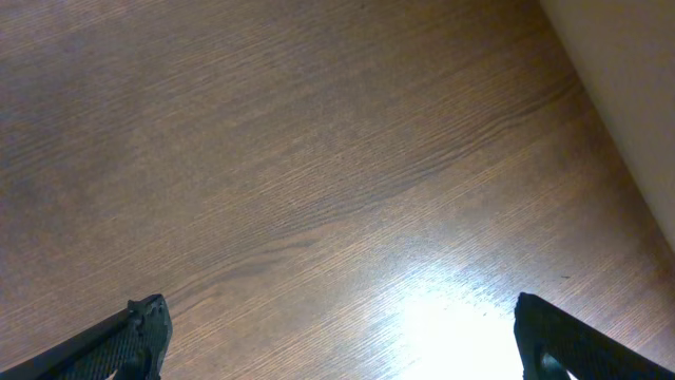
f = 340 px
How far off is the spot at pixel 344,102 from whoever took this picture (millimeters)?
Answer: 352 mm
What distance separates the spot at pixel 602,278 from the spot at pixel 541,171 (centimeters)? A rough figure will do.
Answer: 14 cm
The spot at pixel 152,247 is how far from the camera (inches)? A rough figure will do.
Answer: 12 in
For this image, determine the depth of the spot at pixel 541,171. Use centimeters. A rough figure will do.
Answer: 39 cm
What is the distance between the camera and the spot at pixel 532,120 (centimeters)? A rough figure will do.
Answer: 39 cm
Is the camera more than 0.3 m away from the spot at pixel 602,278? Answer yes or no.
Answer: yes
